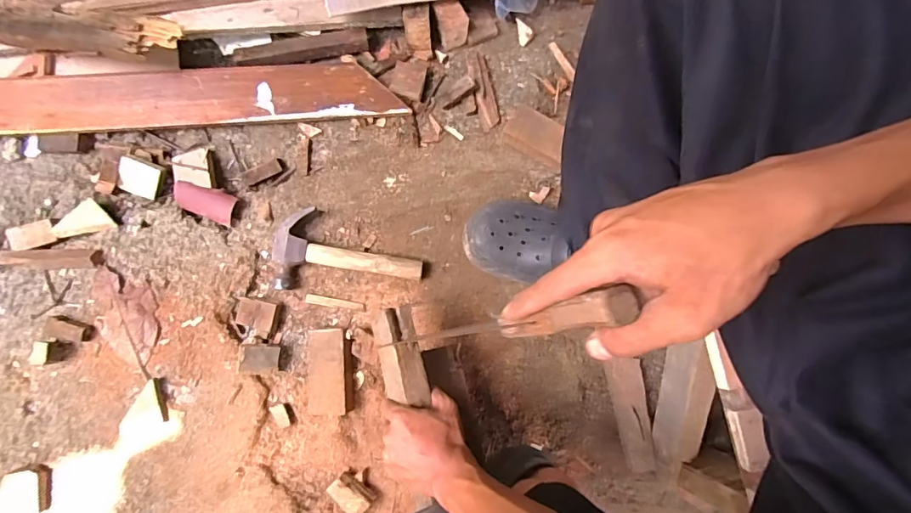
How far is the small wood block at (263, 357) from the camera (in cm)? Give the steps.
Edges: (241, 359), (280, 359)
Actual size ≈ 5.5 cm
Size in the image = 280 − 241 = 39 px
Focal length ≈ 480 px
Depth = focal length × actual size ÷ size in the image = 480 × 5.5 ÷ 39 = 67.7 cm
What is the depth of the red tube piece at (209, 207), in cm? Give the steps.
Edges: (173, 187), (233, 213)
Actual size ≈ 9.8 cm
Size in the image = √((233 − 173)² + (213 − 187)²) = 65 px
Depth = focal length × actual size ÷ size in the image = 480 × 9.8 ÷ 65 = 72.4 cm
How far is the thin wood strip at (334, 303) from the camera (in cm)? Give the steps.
Edges: (304, 297), (365, 308)
Actual size ≈ 9.1 cm
Size in the image = √((365 − 304)² + (308 − 297)²) = 62 px
Depth = focal length × actual size ÷ size in the image = 480 × 9.1 ÷ 62 = 70.5 cm
